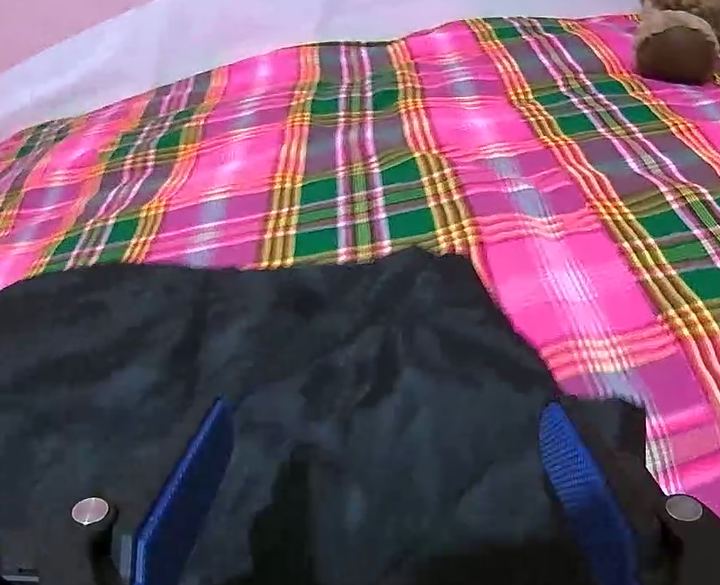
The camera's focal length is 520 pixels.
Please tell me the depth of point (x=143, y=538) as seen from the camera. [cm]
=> 6.8 cm.
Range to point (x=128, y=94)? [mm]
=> 815 mm.
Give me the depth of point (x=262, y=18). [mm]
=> 736 mm.
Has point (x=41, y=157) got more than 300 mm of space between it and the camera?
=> Yes.
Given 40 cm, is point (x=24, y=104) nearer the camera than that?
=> No.
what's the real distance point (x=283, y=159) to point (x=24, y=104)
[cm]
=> 68.3 cm.
